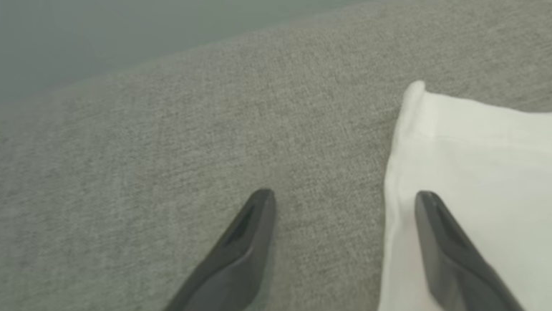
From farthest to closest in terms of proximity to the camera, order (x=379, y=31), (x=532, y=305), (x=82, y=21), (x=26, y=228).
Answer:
(x=82, y=21) → (x=379, y=31) → (x=26, y=228) → (x=532, y=305)

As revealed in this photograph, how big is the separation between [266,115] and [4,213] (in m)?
0.096

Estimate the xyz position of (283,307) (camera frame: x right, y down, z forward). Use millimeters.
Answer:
(2, 39, 88)

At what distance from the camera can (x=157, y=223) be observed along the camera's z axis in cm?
11.3

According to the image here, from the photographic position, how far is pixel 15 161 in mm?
149

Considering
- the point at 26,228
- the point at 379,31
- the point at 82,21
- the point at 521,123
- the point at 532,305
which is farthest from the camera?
the point at 82,21

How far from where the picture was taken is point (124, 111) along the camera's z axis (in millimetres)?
153

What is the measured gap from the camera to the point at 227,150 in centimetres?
12.5

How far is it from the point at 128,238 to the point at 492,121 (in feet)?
0.399

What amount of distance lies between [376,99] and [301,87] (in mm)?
30

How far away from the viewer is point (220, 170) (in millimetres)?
120

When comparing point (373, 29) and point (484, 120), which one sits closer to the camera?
point (484, 120)

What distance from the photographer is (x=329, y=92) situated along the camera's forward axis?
132 millimetres

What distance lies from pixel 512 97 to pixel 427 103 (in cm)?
3.0

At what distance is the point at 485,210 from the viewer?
0.089 meters

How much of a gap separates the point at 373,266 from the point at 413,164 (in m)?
0.036

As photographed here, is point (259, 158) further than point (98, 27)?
No

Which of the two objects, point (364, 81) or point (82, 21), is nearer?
point (364, 81)

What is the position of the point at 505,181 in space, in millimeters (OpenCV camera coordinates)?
(68, 7, 93)

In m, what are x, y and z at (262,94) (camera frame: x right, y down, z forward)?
(-0.005, -0.024, 0.140)

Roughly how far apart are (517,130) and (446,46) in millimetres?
49

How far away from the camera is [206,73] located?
6.22 inches

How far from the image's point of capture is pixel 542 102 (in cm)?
10.5
